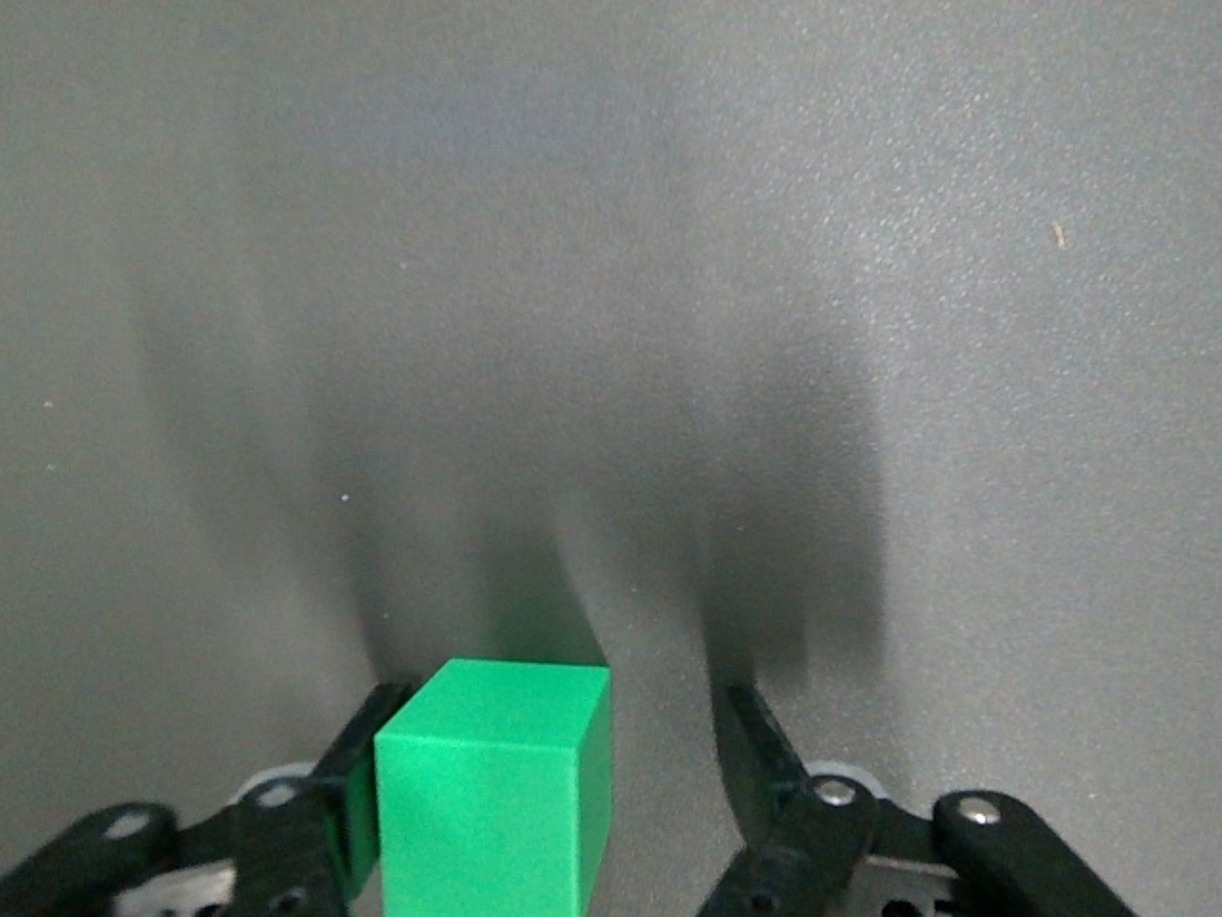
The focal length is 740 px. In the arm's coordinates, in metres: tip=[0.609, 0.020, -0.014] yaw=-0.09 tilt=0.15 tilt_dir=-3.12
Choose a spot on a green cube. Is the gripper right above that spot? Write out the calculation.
Green cube: pixel (493, 795)
Going straight down, the gripper lands at: (570, 746)
Gap right in the picture ≈ -0.003 m
Gap up in the picture ≈ 0.013 m (as if seen from straight overhead; perspective puts the point's pixel below the landing spot)
Picture right, in the arm's axes = (cos(yaw), sin(yaw)) = (cos(-0.09), sin(-0.09)) = (0.996, -0.090)
Picture up, in the arm's axes = (-sin(yaw), cos(yaw)) = (0.090, 0.996)
Move = gap right × picture right + gap up × picture up = -0.003 × (0.996, -0.090) + 0.013 × (0.090, 0.996) = (-0.002, 0.013) m
New position = tip + move = (0.609, 0.020) + (-0.002, 0.013) = (0.607, 0.033) m
Distance to move = √((-0.002)² + 0.013²) = 0.013 m
Lined up (within 0.02 m)? 0.013 < 0.02, so yes
